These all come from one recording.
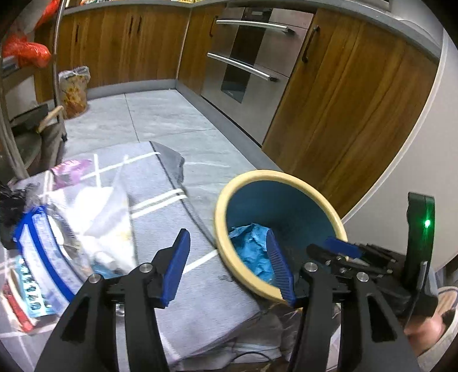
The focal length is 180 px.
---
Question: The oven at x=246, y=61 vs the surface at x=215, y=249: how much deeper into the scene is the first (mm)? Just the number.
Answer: 411

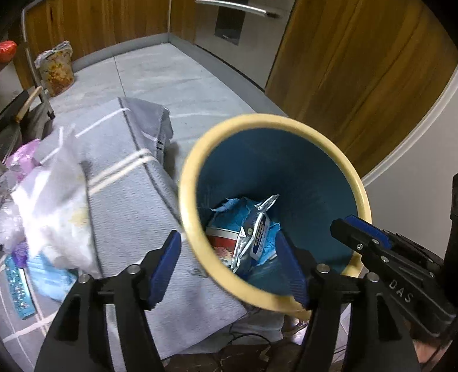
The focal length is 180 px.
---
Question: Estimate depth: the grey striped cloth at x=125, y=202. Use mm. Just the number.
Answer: 185

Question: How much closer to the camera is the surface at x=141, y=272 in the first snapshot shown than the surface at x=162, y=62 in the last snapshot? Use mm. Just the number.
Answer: 754

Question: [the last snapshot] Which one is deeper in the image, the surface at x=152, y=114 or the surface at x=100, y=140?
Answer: surface at x=152, y=114

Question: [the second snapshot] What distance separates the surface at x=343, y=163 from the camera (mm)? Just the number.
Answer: 242

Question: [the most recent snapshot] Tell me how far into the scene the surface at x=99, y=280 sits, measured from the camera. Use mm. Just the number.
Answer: 65

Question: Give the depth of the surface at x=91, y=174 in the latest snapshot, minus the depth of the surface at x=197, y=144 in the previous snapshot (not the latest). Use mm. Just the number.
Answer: -642

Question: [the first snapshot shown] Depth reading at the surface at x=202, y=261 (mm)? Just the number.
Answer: 232

